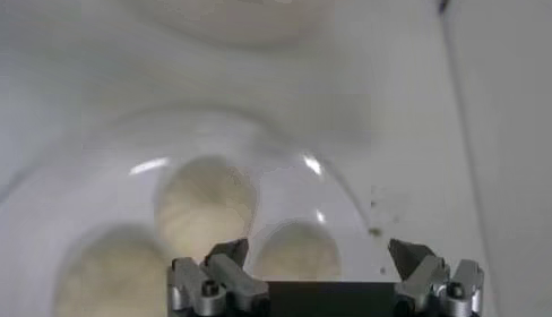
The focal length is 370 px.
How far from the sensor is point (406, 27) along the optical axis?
413 millimetres

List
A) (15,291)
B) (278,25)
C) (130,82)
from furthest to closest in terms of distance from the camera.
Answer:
(278,25) > (130,82) > (15,291)

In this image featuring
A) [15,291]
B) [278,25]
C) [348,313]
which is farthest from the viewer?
[278,25]

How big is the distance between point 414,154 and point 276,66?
0.169m

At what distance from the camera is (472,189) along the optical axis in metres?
0.390

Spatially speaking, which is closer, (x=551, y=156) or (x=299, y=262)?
(x=299, y=262)

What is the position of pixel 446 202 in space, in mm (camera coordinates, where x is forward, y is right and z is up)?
(377, 179, -46)

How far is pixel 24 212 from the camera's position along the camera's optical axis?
11.25 inches

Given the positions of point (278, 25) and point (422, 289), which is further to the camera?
point (278, 25)

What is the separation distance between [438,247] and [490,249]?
0.070 m

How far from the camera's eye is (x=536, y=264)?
391 mm

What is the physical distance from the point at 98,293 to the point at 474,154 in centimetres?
38.8

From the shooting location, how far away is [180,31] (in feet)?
1.152

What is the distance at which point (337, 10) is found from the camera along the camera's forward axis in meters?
0.396

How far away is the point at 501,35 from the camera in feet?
1.466

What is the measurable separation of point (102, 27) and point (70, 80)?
0.056m

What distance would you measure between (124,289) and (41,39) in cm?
21.8

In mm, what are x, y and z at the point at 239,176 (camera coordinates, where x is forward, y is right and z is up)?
(329, -32, -15)

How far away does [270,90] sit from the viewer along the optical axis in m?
0.357

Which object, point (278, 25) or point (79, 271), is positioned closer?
point (79, 271)

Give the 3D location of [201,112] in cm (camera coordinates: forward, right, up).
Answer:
(32.8, -6.4, 4.0)

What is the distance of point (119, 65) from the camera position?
332mm

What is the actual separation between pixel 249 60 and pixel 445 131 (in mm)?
224
